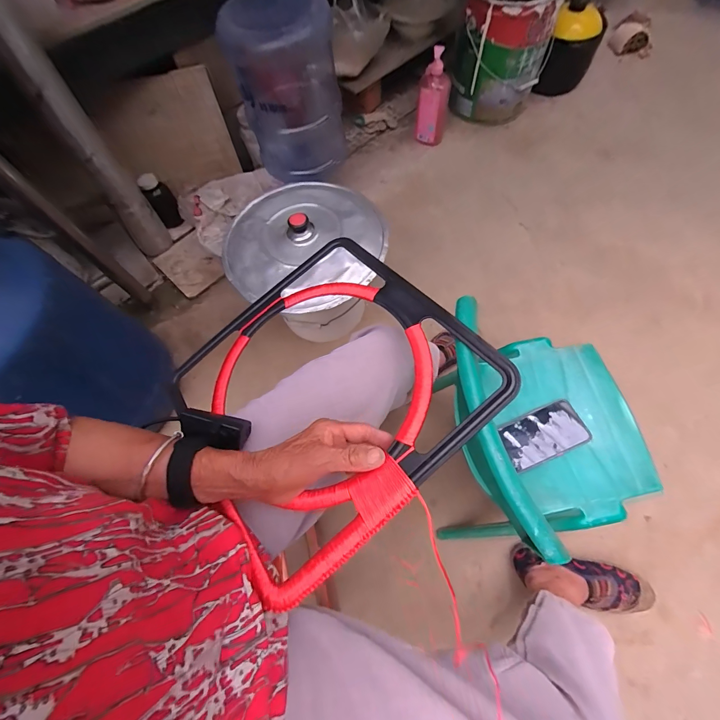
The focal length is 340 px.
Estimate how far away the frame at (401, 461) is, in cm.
40.0
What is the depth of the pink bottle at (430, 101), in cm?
109.0
